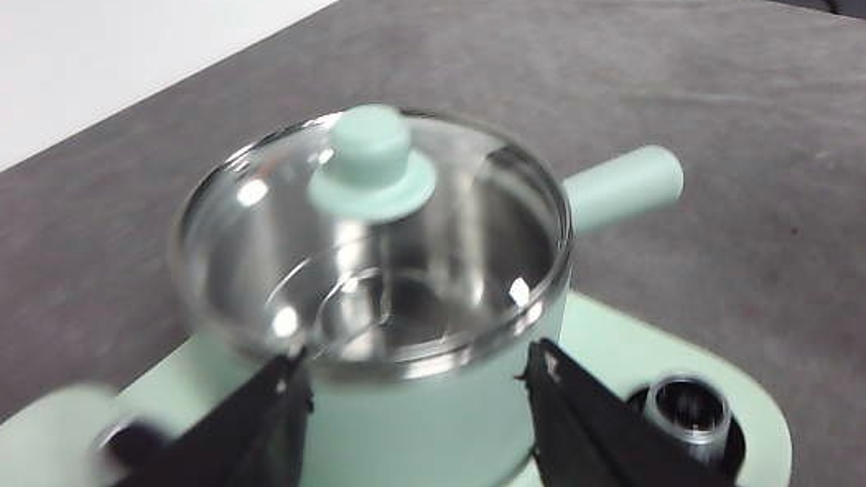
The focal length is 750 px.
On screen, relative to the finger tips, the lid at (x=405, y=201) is higher.
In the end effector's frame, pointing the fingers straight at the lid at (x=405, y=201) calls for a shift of 0.006m to the left and 0.033m down.
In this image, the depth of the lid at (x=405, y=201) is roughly 0.285m.
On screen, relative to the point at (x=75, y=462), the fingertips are higher.
